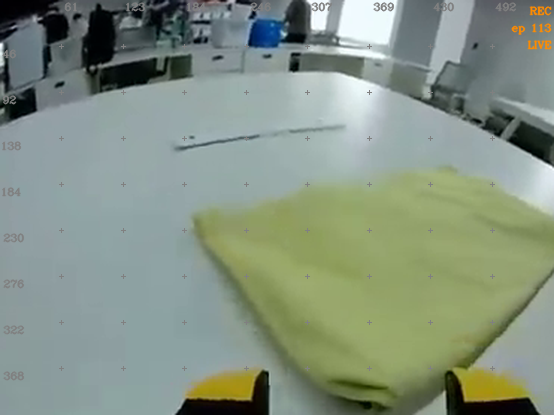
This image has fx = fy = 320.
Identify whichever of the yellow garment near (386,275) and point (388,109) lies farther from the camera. point (388,109)
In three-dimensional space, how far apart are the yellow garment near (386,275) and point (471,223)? 5.7 in
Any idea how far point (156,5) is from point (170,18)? 18.2 in
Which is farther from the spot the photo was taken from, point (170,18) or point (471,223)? point (170,18)
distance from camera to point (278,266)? 8.9 in
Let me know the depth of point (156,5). 181.9 in
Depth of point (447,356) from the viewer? 6.2 in
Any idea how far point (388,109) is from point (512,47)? 188.2 in
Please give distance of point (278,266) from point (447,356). 5.2 in
